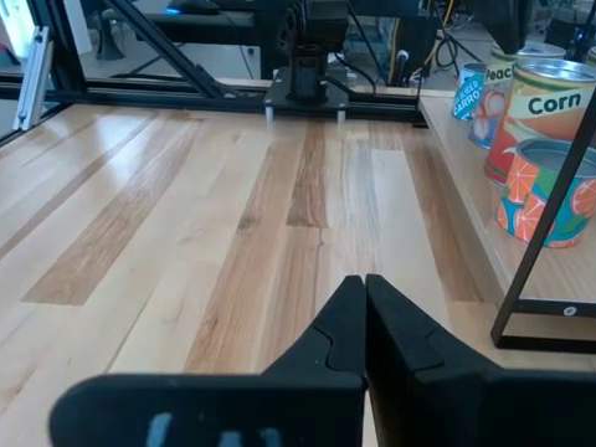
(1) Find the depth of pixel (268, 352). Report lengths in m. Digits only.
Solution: 0.270
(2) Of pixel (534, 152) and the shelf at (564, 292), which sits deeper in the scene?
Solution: pixel (534, 152)
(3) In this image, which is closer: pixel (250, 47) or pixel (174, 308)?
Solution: pixel (174, 308)
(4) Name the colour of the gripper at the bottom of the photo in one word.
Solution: Black
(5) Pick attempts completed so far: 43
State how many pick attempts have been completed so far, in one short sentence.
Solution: 43 pick attempts have been completed so far.
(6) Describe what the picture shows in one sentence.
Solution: A black gripper points across a bare wooden tabletop, with several labelled cans on a raised wooden surface to the right and dark equipment and cables at the back.
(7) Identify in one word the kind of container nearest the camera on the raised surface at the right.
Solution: Can
